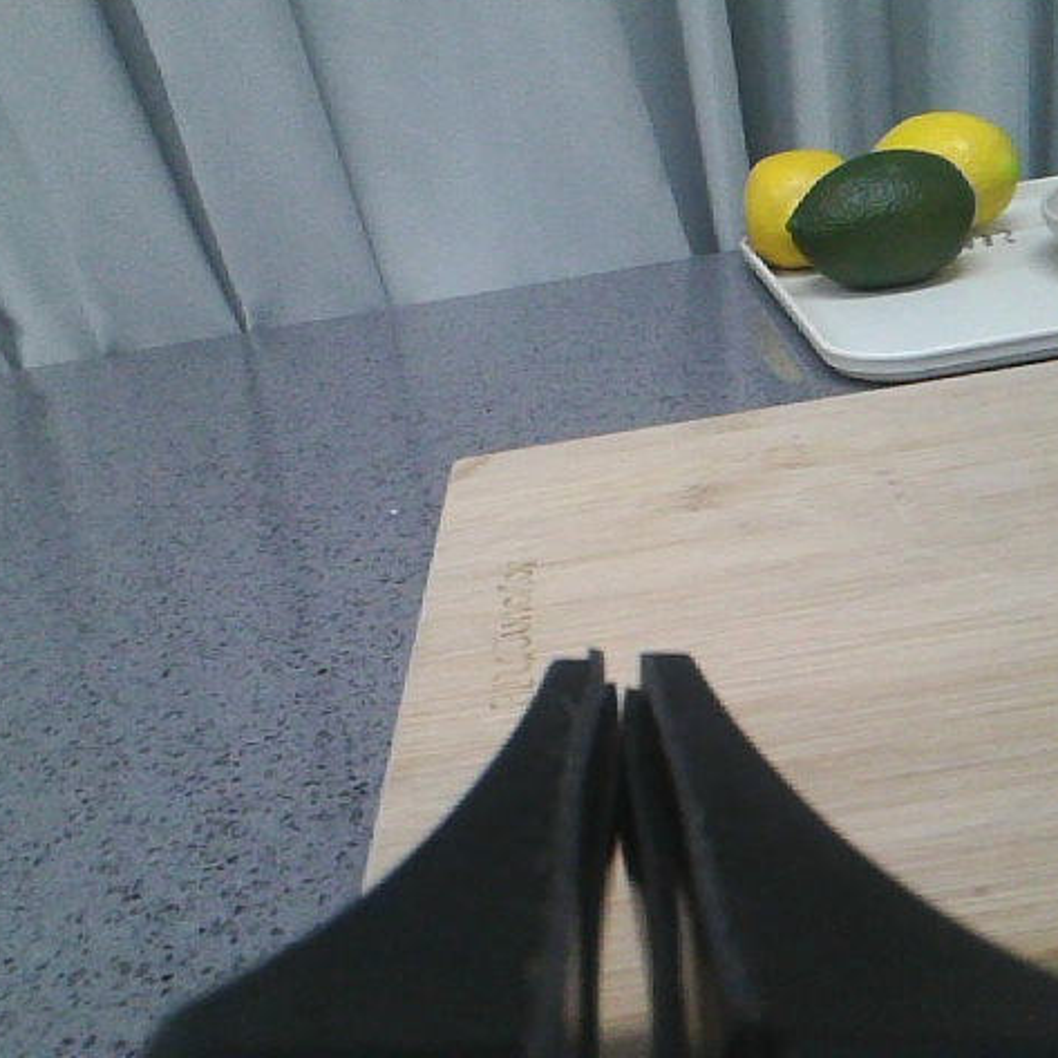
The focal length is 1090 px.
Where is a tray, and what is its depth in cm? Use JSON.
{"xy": [1016, 298], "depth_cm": 49.3}
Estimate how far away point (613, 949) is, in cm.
14.5
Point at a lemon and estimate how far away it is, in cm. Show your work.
Position in the image: (971, 142)
Endpoints: (912, 116), (1012, 195)
Apparent span = √((1012 − 912)² + (195 − 116)²) = 127 px
Actual span ≈ 6.9 cm
Depth = focal length × actual span / apparent span = 1090 × 6.9 / 127 = 59.2 cm
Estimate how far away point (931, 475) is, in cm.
31.4
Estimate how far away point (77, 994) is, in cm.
20.8
